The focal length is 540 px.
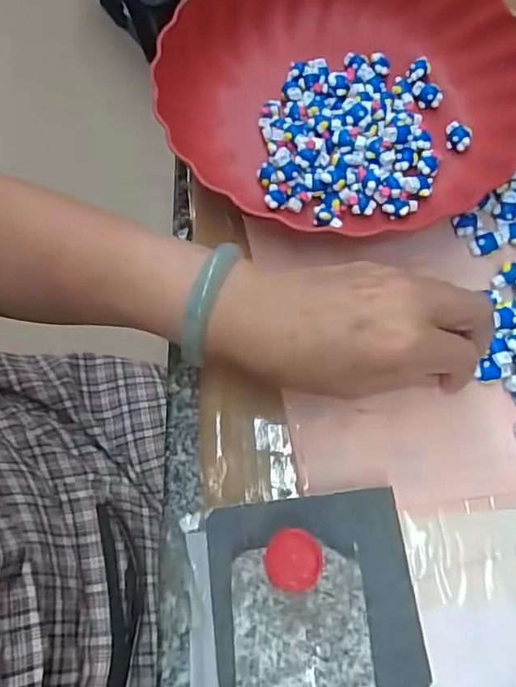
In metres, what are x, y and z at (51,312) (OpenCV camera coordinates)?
(-0.123, -0.019, 0.320)

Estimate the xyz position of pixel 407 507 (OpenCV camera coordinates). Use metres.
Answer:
(0.081, 0.089, 0.297)

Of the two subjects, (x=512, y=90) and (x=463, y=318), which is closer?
(x=463, y=318)

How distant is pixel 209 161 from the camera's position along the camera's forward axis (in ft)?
1.23

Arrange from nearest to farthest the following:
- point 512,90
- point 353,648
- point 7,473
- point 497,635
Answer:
1. point 353,648
2. point 497,635
3. point 7,473
4. point 512,90

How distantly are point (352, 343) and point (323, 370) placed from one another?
2.0 cm

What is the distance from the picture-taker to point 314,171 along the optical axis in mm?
361

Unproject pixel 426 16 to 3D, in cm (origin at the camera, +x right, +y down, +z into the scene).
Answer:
(13.0, -25.3, 40.9)

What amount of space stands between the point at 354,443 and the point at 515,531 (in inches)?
3.70

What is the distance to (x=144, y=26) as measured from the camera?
1281 millimetres

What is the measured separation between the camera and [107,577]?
0.34 metres

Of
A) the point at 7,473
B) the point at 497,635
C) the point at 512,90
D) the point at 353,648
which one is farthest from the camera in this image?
the point at 512,90

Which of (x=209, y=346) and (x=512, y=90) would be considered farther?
(x=512, y=90)

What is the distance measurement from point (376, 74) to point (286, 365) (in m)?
0.26

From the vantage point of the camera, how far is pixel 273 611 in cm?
25.0

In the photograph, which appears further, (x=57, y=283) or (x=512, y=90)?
(x=512, y=90)

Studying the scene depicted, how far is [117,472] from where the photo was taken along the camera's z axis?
376 millimetres

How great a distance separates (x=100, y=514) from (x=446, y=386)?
0.23m

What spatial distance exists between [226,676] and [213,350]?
15.3 cm

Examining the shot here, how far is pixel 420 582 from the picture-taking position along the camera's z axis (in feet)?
0.93

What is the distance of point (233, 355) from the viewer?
0.871ft

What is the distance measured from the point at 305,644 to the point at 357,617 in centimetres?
2.6

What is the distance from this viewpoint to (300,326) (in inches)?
9.88
